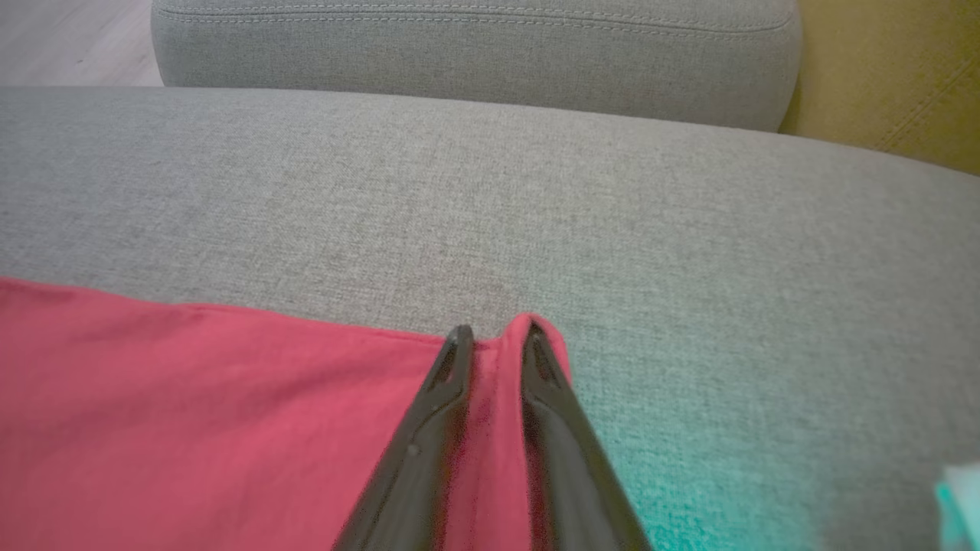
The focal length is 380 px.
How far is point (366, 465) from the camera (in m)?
0.08
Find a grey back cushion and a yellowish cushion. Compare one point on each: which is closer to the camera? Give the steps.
Grey back cushion: pixel (475, 53), depth ≈ 27.1 cm
Yellowish cushion: pixel (896, 69), depth ≈ 23.5 cm
Depths: 23.5 < 27.1
Closer to the camera: yellowish cushion
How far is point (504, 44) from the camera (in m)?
0.27
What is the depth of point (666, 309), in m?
0.11
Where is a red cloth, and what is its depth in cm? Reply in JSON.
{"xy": [191, 412], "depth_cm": 9.0}
